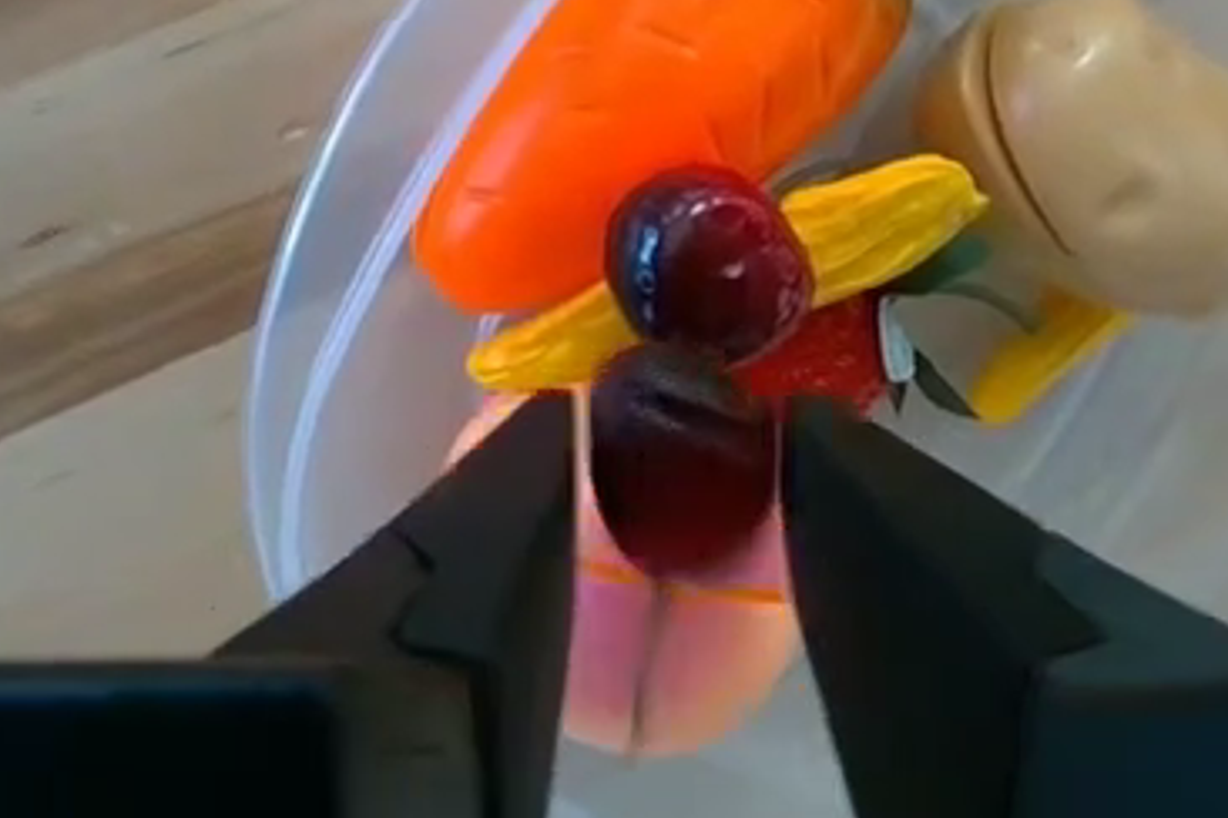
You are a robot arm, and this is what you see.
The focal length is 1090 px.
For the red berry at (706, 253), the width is 2 cm.
